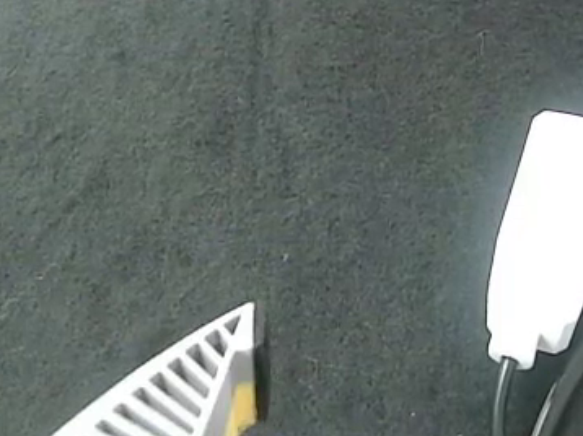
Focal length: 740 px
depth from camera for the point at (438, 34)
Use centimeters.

Its depth is about 23.1 centimeters.

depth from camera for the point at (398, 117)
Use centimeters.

Its depth is about 22.1 centimeters.

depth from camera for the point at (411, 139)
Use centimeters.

Its depth is about 21.6 centimeters.

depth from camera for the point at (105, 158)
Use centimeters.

Its depth is about 24.5 centimeters.

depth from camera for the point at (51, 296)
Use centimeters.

Its depth is about 22.5 centimeters.

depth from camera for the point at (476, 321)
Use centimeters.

Its depth is about 18.6 centimeters.

